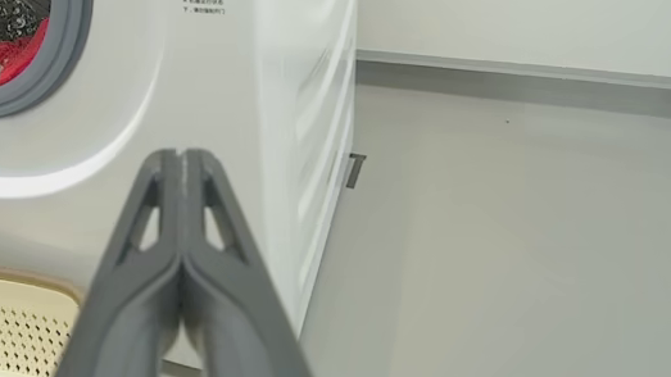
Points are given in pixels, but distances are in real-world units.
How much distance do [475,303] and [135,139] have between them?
0.46 meters

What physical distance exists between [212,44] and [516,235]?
57.1 centimetres

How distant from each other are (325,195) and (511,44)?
0.43m

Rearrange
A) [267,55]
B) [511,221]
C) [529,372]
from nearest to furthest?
[267,55] → [529,372] → [511,221]

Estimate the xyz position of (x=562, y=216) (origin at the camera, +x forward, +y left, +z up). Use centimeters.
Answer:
(90.6, -27.5, -3.3)

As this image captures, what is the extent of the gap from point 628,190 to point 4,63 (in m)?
0.80

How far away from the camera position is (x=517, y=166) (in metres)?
0.99

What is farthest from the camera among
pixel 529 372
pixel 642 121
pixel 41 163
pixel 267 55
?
pixel 642 121

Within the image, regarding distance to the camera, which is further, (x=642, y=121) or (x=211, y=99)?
(x=642, y=121)

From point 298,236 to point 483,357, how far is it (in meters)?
0.25

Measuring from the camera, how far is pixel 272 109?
0.45m

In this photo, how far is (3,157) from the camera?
51.4 centimetres

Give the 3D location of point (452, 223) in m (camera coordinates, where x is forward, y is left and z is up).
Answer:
(0.885, -0.142, -0.044)

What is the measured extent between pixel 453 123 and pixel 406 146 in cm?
10.3

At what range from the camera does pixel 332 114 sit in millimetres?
726

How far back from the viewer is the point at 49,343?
0.59m

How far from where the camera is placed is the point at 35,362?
0.61 meters

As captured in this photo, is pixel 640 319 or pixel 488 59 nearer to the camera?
pixel 640 319

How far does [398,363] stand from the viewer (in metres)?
0.70

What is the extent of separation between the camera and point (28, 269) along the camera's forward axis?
0.58 meters

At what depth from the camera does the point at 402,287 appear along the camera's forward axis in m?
0.79

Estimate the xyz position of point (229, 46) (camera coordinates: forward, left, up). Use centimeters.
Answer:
(40.5, 6.7, 9.2)

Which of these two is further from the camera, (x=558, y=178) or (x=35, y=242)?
(x=558, y=178)
